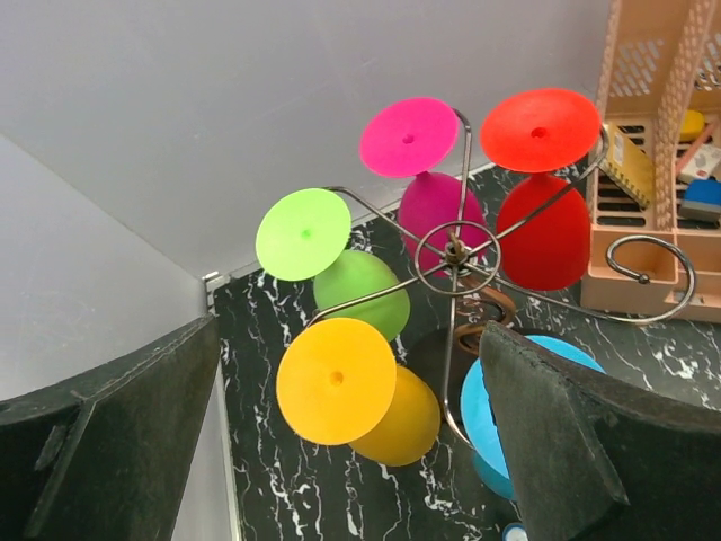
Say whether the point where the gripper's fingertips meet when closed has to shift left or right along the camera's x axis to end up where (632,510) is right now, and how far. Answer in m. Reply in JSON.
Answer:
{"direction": "right", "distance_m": 0.045}

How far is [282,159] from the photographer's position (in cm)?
64.6

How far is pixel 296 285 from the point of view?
0.72 metres

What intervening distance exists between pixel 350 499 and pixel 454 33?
0.60 m

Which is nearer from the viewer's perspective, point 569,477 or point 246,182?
point 569,477

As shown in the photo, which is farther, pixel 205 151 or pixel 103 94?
pixel 205 151

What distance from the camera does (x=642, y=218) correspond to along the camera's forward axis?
58.5 cm

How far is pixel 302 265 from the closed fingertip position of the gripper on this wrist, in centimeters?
16.6

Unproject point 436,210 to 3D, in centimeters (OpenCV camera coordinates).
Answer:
(7.1, -5.3, 37.3)

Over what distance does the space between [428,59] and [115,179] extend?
0.45 metres

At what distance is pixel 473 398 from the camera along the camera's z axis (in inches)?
9.15

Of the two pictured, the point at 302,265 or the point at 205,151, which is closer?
the point at 302,265

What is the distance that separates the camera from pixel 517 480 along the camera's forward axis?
0.371 ft

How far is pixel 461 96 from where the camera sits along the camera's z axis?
0.63m

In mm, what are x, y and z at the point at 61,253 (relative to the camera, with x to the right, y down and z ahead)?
(-343, -24, 516)

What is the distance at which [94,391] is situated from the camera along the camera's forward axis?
83 mm

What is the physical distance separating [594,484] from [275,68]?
1.841 ft

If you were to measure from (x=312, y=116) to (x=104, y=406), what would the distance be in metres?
0.57

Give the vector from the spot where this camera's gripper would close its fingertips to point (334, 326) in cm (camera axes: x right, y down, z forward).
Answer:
(-0.9, 1.4, 12.7)

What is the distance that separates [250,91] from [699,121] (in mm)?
610

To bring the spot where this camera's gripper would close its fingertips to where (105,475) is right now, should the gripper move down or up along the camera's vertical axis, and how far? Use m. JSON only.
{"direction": "down", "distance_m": 0.019}

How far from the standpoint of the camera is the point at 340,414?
0.25 metres

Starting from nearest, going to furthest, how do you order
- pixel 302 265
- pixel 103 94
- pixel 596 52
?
1. pixel 302 265
2. pixel 103 94
3. pixel 596 52

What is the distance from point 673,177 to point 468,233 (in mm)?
366

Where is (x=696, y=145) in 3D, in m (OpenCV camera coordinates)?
(0.471, -0.174, 0.596)

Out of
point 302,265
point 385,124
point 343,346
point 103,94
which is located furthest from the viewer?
point 103,94

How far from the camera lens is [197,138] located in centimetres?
58.2
